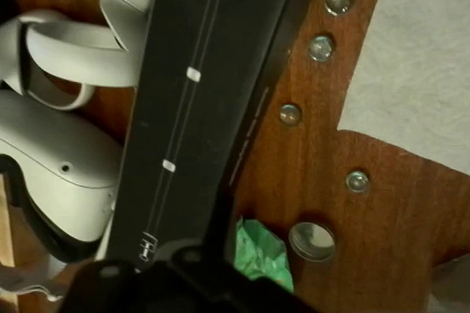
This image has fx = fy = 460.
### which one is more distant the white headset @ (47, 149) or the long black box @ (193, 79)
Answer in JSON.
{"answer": "white headset"}

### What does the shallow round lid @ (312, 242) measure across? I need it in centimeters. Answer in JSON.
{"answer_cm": 4.1}

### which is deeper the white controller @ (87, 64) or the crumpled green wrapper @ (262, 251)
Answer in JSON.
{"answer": "crumpled green wrapper"}

